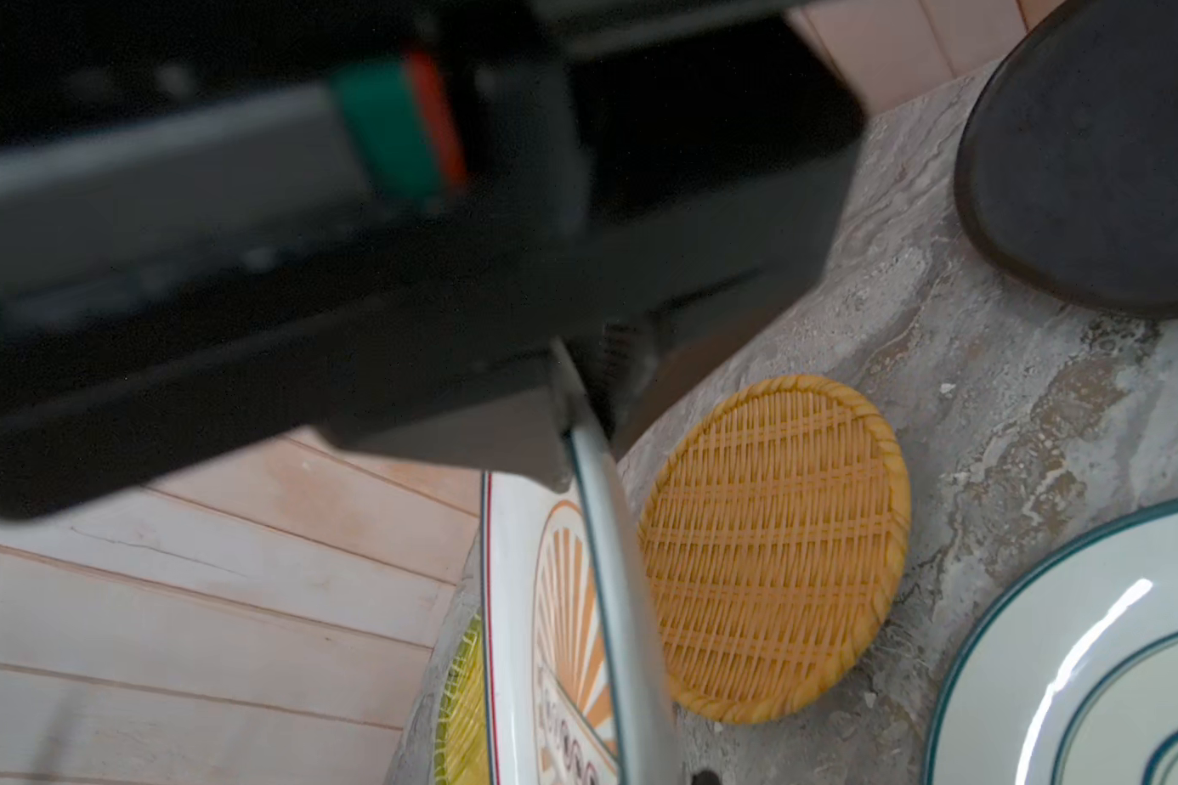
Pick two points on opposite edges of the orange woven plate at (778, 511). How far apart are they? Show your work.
Real size: about 16.9 cm
Edges: (750, 386), (811, 701)
Size in pixels = sqrt((811 - 750)^2 + (701 - 386)^2) = 321 px
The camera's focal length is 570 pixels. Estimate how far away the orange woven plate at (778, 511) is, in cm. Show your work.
Depth = focal length * real size / size in pixels = 570 * 16.9 / 321 = 30.0 cm
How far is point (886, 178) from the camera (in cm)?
35.1
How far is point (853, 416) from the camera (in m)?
0.284
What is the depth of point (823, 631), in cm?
25.9
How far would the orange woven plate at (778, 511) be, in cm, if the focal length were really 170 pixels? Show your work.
Depth = focal length * real size / size in pixels = 170 * 16.9 / 321 = 9.0 cm
